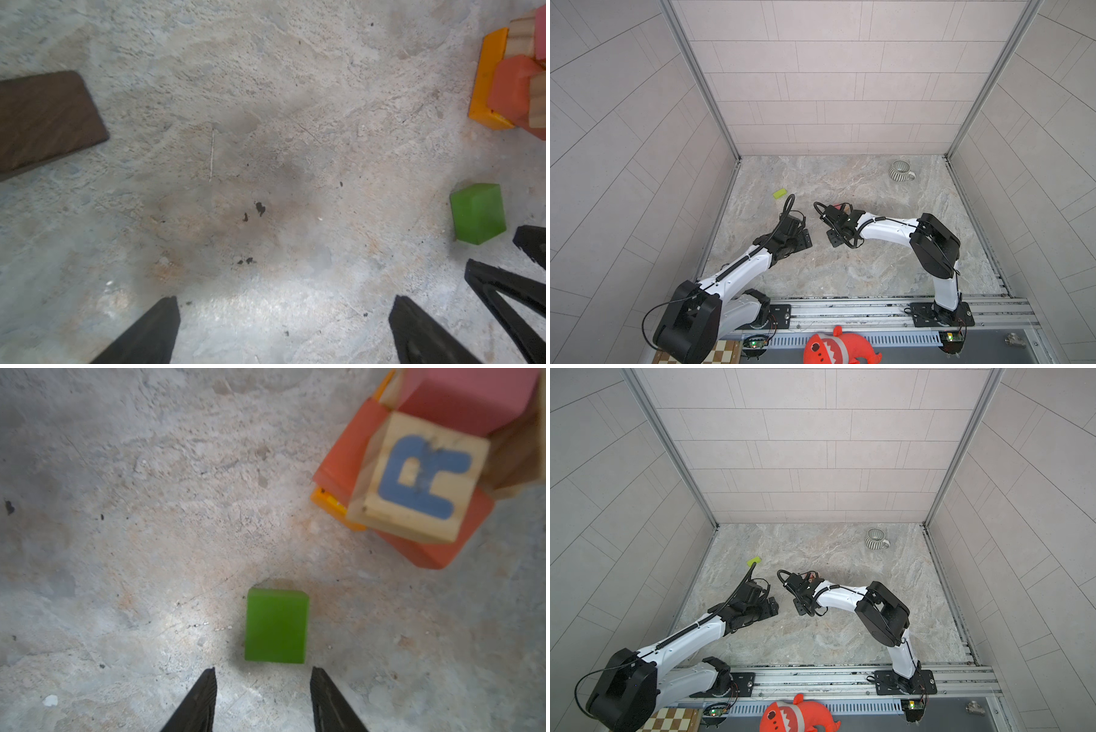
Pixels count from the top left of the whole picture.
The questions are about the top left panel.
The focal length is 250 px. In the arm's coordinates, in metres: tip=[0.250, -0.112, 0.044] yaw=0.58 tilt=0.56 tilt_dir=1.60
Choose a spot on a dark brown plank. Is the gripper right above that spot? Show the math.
Dark brown plank: pixel (14, 123)
Going straight down, the gripper lands at: (259, 270)
Offset right in the image ≈ -0.094 m
Offset up in the image ≈ 0.066 m
Image right, in the arm's axes = (cos(yaw), sin(yaw)) = (cos(0.58), sin(0.58)) = (0.836, 0.548)
Image up, in the arm's axes = (-sin(yaw), cos(yaw)) = (-0.548, 0.836)
Move = offset right × image right + offset up × image up = -0.094 × (0.836, 0.548) + 0.066 × (-0.548, 0.836) = (-0.115, 0.004) m
New position = tip + move = (0.250, -0.112) + (-0.115, 0.004) = (0.135, -0.108) m
Distance to move = √((-0.115)² + 0.004²) = 0.115 m
Lined up (within 0.02 m)? 0.115 ≥ 0.02, so no
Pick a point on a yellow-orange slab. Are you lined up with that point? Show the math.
Yellow-orange slab: pixel (487, 79)
Going straight down, the gripper lands at: (259, 270)
Offset right in the image ≈ 0.154 m
Offset up in the image ≈ 0.107 m
Image right, in the arm's axes = (cos(yaw), sin(yaw)) = (cos(0.58), sin(0.58)) = (0.836, 0.548)
Image up, in the arm's axes = (-sin(yaw), cos(yaw)) = (-0.548, 0.836)
Move = offset right × image right + offset up × image up = 0.154 × (0.836, 0.548) + 0.107 × (-0.548, 0.836) = (0.070, 0.174) m
New position = tip + move = (0.250, -0.112) + (0.070, 0.174) = (0.320, 0.062) m
Distance to move = √(0.070² + 0.174²) = 0.188 m
Lined up (within 0.02 m)? 0.188 ≥ 0.02, so no
